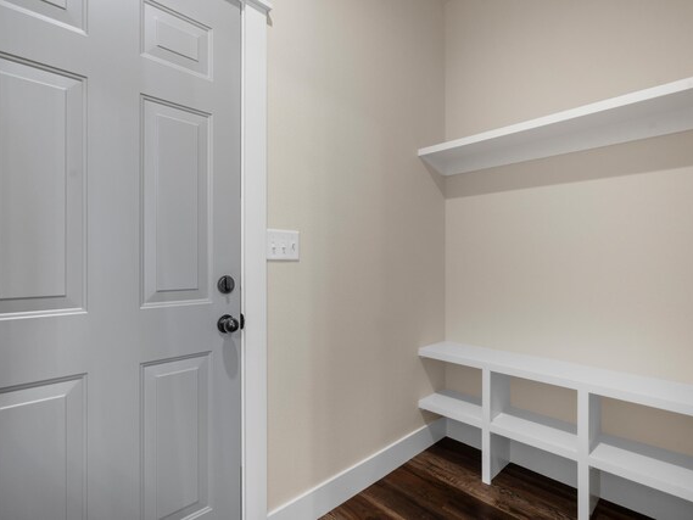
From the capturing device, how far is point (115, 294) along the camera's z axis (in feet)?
3.50

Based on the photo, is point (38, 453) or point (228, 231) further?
point (228, 231)

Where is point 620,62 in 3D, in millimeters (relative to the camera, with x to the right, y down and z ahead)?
(1263, -912, 1779)

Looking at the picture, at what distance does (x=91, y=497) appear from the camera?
1039 mm

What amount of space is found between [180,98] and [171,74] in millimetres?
72

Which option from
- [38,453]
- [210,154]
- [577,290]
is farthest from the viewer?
[577,290]

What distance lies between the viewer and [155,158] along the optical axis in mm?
1148

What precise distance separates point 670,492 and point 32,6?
2519 mm

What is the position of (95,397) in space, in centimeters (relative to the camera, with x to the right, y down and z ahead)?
(-71, 39, 104)

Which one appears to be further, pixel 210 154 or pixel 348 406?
pixel 348 406

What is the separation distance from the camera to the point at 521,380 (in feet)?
6.85

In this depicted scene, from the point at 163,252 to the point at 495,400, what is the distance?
170 cm

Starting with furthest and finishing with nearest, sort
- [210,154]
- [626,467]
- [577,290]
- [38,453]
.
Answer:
[577,290] → [626,467] → [210,154] → [38,453]

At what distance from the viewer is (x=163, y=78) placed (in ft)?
3.82

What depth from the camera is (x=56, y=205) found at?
0.97 m

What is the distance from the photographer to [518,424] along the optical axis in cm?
188

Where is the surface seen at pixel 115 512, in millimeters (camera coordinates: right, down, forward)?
(-681, 741, 1083)

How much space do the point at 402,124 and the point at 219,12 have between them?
1.08m

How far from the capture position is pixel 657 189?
168 centimetres

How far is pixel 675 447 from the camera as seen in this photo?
1.65m

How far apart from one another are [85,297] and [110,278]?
0.26 ft

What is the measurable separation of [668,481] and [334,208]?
5.40ft

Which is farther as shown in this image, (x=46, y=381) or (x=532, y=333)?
(x=532, y=333)
